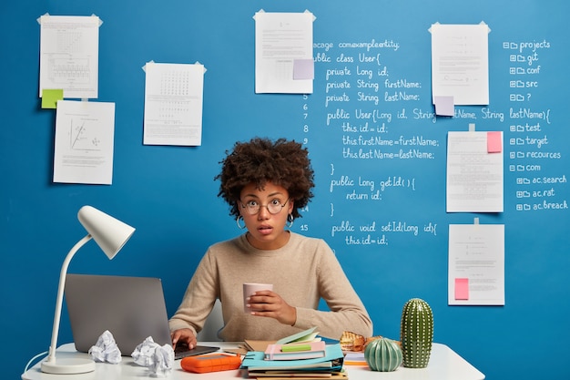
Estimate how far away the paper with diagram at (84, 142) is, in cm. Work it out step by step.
Edge pixels: (84, 100), (84, 184)
Physical span ≈ 37.5 cm
Apparent span = 184 - 100 = 84 px
Focal length ≈ 730 px
Depth = focal length × physical span / apparent span = 730 × 37.5 / 84 = 325.9 cm
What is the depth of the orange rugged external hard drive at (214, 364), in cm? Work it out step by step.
Edge pixels: (180, 366), (242, 359)
Physical span ≈ 16.5 cm
Apparent span = √((242 - 180)² + (366 - 359)²) = 62 px
Depth = focal length × physical span / apparent span = 730 × 16.5 / 62 = 194.3 cm
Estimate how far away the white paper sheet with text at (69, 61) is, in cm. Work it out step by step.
Edge pixels: (69, 15), (69, 98)
Physical span ≈ 37.6 cm
Apparent span = 98 - 15 = 83 px
Depth = focal length × physical span / apparent span = 730 × 37.6 / 83 = 330.7 cm
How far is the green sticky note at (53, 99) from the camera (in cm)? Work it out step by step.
Edge pixels: (41, 98), (63, 98)
Physical span ≈ 10.0 cm
Apparent span = 63 - 41 = 22 px
Depth = focal length × physical span / apparent span = 730 × 10.0 / 22 = 331.8 cm
